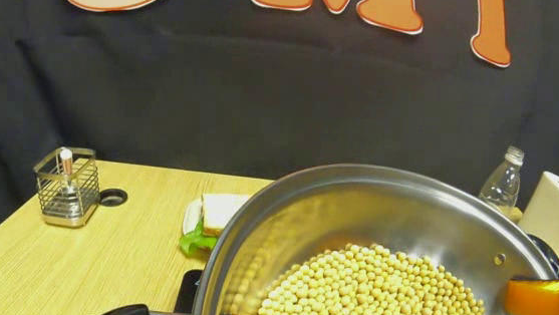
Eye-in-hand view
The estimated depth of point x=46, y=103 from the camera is 60 cm.
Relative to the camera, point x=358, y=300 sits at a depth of 19 cm.
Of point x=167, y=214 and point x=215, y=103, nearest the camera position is point x=167, y=214.
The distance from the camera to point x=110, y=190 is 51 cm.
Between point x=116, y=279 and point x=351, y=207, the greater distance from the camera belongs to point x=116, y=279.
